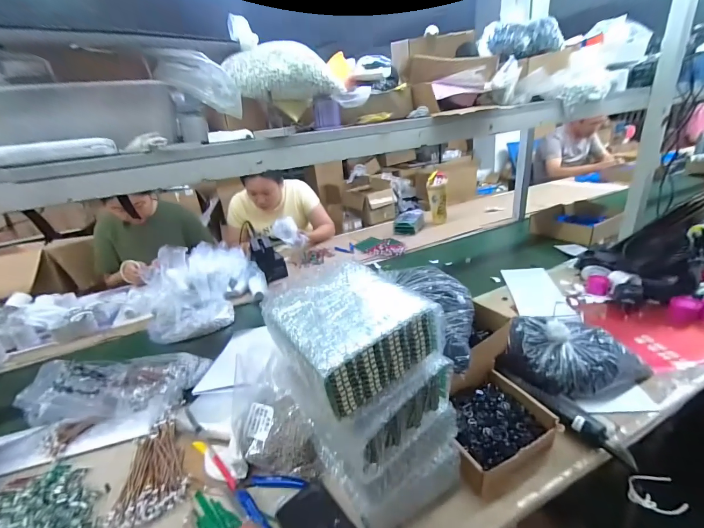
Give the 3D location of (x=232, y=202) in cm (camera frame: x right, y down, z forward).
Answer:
(-54.8, -28.3, 147.1)

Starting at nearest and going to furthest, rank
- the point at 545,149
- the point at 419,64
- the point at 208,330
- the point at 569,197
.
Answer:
the point at 419,64 < the point at 208,330 < the point at 569,197 < the point at 545,149

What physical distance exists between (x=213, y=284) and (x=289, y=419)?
65.1 centimetres

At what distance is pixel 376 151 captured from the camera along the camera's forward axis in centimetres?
66.4

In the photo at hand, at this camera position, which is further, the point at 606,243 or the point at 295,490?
the point at 606,243

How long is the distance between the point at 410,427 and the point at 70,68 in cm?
85.7

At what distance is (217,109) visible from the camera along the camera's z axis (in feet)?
1.731

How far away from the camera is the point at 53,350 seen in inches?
35.28

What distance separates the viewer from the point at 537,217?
49.94 inches

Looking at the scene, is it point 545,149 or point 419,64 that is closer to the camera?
point 419,64

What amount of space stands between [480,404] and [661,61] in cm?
111.6

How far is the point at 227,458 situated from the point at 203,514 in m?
0.073

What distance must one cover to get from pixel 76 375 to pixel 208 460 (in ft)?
1.008

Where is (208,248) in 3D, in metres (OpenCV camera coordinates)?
(-0.480, -0.051, 1.070)

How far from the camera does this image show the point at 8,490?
0.527 meters

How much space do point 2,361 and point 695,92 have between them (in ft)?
7.320

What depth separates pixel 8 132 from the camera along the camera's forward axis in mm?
490

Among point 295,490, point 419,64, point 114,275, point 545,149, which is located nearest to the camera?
point 295,490

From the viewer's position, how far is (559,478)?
465 millimetres

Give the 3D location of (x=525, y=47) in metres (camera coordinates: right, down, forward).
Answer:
(0.437, -0.545, 0.805)

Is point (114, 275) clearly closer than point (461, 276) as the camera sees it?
No

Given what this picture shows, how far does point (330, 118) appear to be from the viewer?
24.72 inches

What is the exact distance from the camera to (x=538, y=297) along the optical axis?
87.4 centimetres
